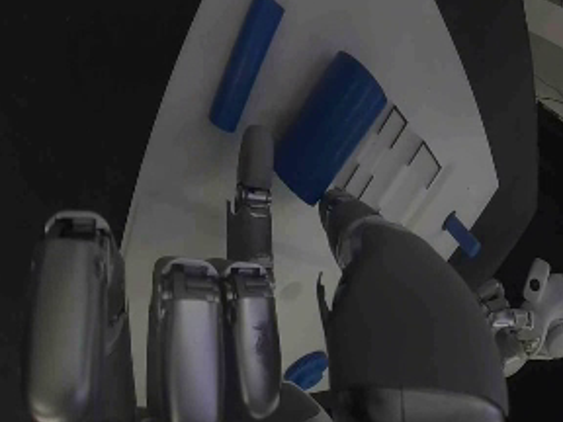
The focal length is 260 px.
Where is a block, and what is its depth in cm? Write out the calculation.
Location: (329, 126)
Opposite edges: (300, 110), (355, 147)
Span in the image = sqrt((355 - 300)^2 + (147 - 110)^2) = 66 px
Actual span: about 3.1 cm
Distance from the camera = focal length * actual span / span in the image = 260 * 3.1 / 66 = 12.2 cm
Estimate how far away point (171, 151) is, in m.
0.123
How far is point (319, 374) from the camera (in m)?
0.308
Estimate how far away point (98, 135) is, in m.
0.108
